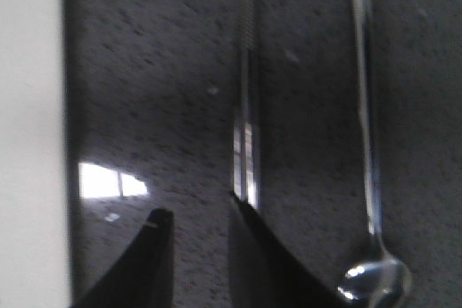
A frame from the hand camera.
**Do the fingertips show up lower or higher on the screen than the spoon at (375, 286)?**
The fingertips are higher in the 2D image.

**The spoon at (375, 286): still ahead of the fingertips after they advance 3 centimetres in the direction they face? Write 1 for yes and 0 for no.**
1

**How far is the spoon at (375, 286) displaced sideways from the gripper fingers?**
Something like 8.2 centimetres to the right.

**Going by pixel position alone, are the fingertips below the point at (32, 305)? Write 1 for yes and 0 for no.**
0.

